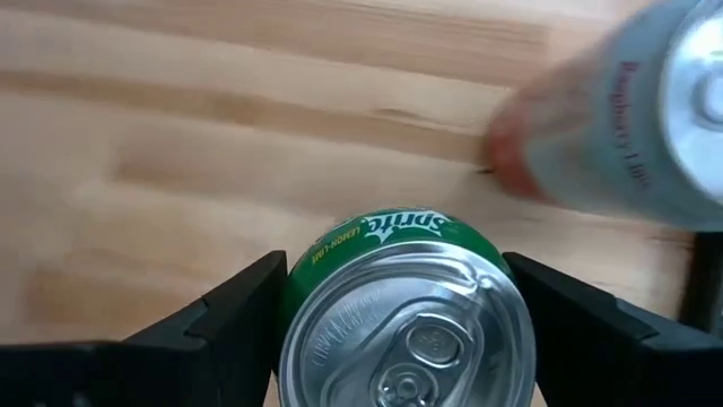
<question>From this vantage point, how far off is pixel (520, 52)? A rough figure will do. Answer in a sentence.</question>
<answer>Relative to the camera, pixel (520, 52) sits at a depth of 8 in.</answer>
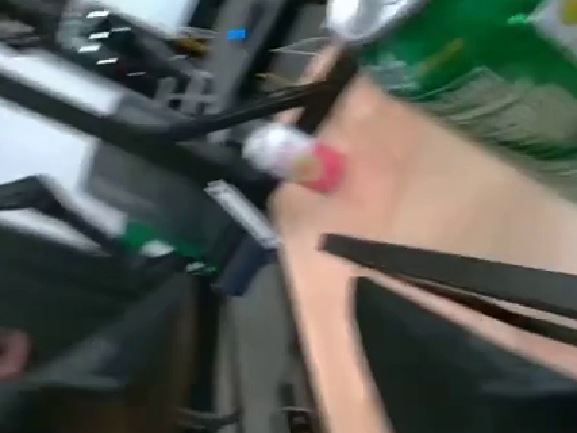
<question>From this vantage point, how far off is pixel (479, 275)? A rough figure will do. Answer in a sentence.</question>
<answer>Relative to the camera, pixel (479, 275) sits at a depth of 6 in.</answer>
